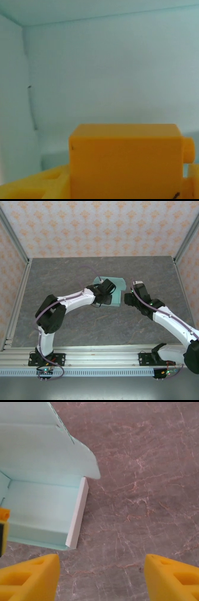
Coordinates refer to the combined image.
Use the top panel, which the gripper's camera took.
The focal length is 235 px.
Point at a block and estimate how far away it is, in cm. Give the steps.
Position in the image: (127, 174)
Endpoints: (70, 173), (182, 173)
Span in the image = 182 - 70 = 112 px
Real span ≈ 3.8 cm
Depth = focal length * real span / span in the image = 235 * 3.8 / 112 = 8.0 cm
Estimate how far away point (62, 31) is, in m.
0.144
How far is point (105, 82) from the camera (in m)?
0.145
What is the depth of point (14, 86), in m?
0.124
